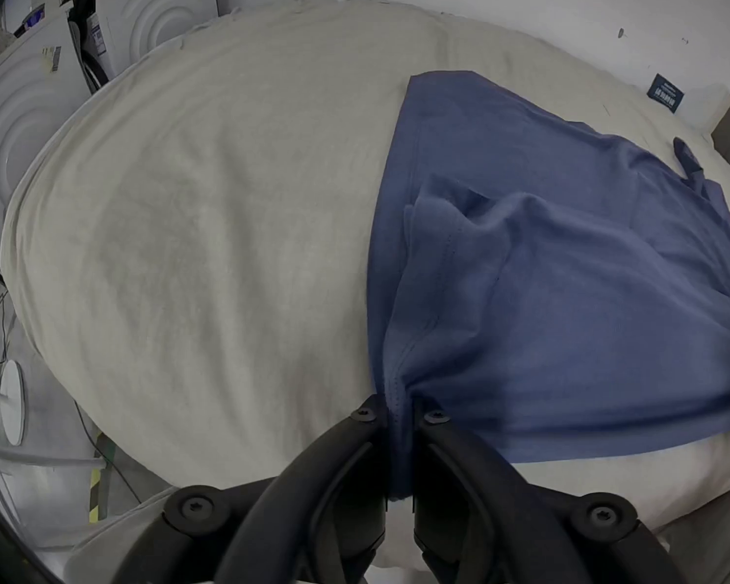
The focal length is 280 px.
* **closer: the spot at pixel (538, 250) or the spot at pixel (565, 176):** the spot at pixel (538, 250)
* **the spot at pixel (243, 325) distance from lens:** 13cm
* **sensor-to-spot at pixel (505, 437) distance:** 13cm
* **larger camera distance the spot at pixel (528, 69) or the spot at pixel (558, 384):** the spot at pixel (528, 69)
